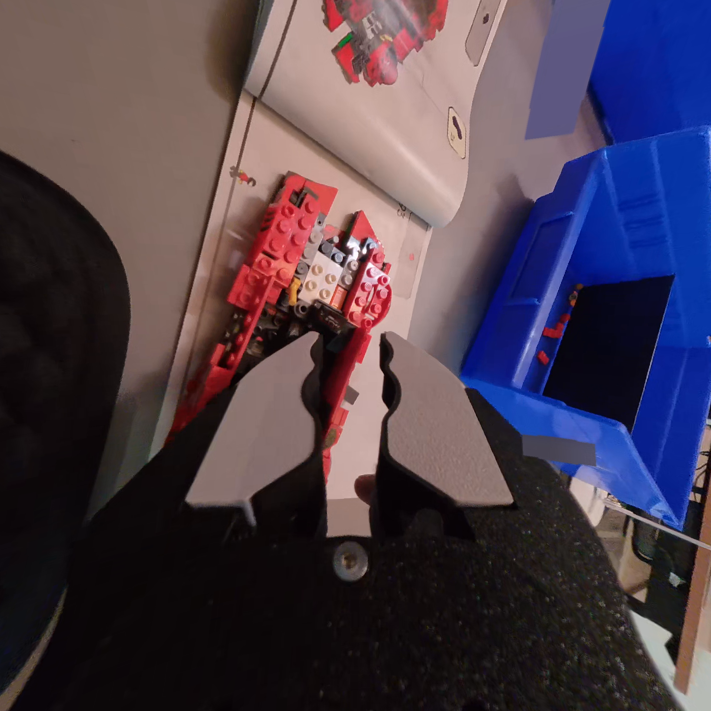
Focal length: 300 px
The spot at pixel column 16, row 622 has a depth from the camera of 3.6 inches.
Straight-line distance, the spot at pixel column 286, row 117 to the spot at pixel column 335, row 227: 2.0 inches.
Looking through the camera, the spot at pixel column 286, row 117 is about 5.3 inches away.
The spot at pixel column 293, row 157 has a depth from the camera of 5.6 inches.
